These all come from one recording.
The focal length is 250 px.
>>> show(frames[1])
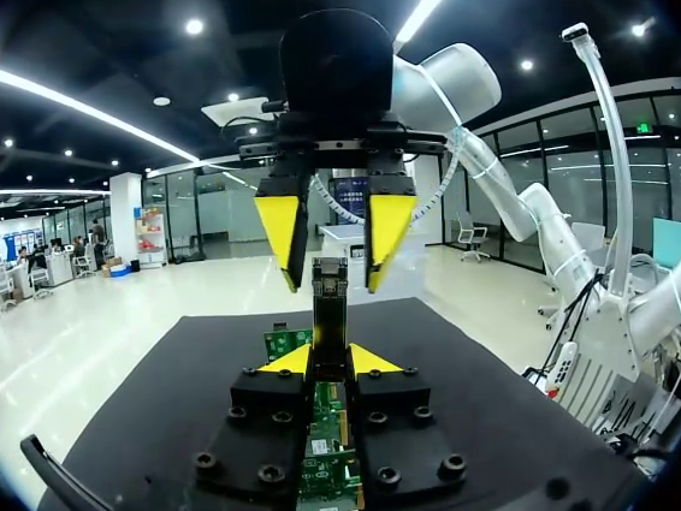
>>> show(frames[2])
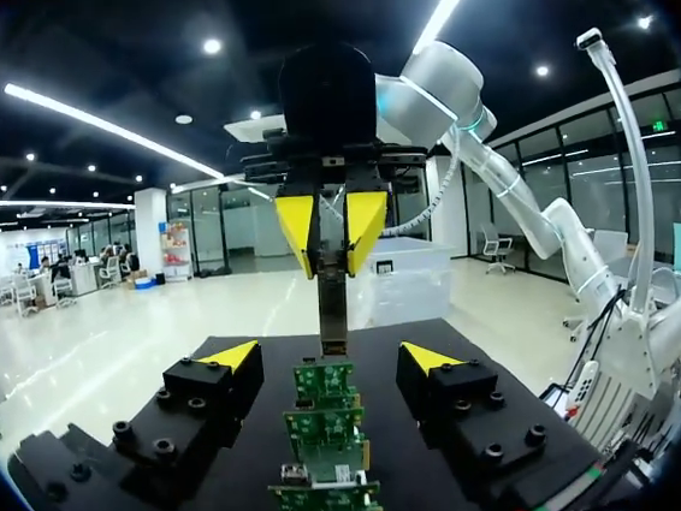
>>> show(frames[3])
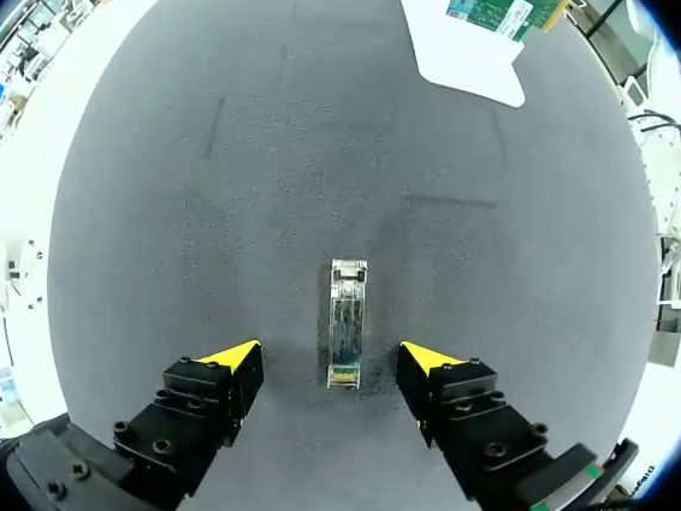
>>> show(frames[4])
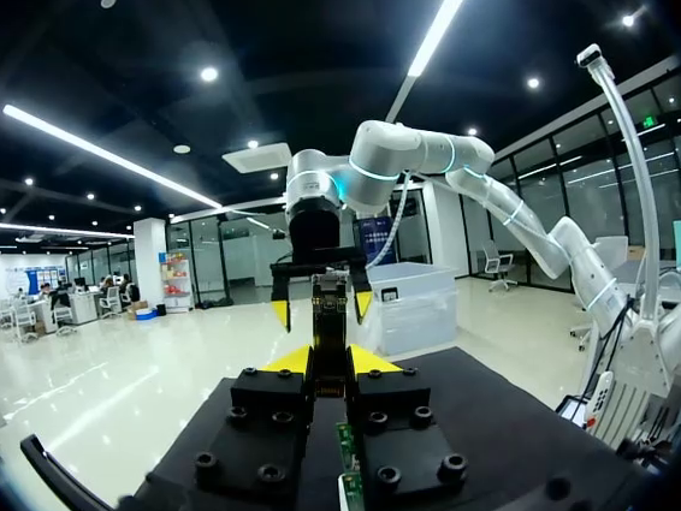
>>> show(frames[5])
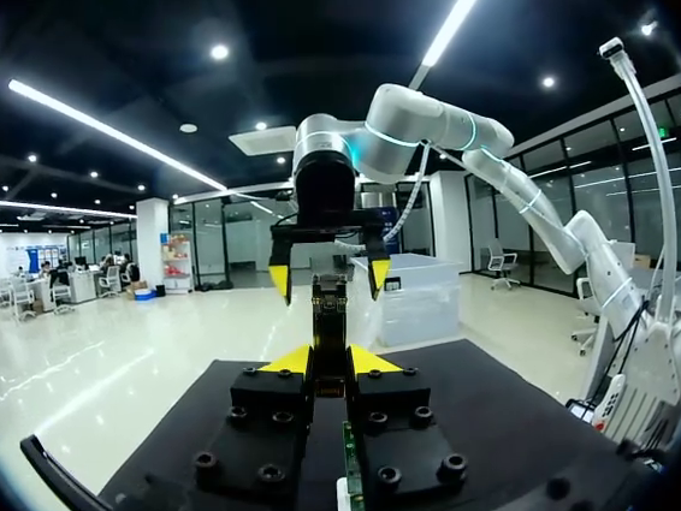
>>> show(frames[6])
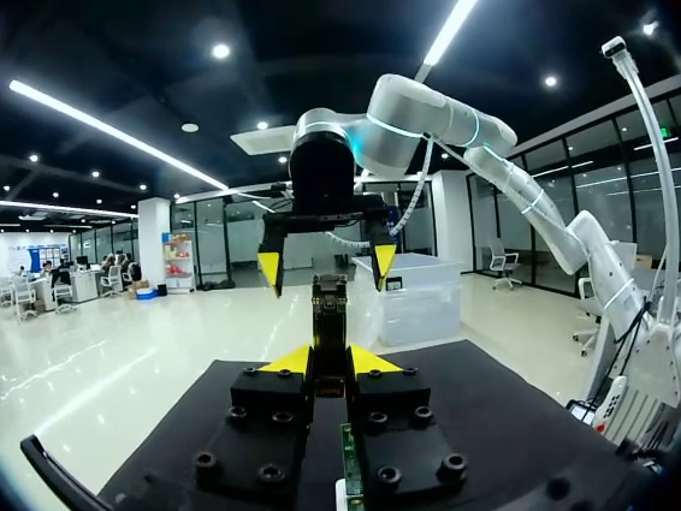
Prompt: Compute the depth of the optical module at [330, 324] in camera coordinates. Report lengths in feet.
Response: 0.4 ft

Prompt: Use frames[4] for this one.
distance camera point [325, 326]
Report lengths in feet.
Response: 0.4 ft

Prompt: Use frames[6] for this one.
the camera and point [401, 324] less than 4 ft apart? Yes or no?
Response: no

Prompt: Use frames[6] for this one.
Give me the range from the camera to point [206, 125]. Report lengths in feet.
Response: 8.9 ft

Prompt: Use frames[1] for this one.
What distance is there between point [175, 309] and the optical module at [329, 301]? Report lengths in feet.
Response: 10.5 ft

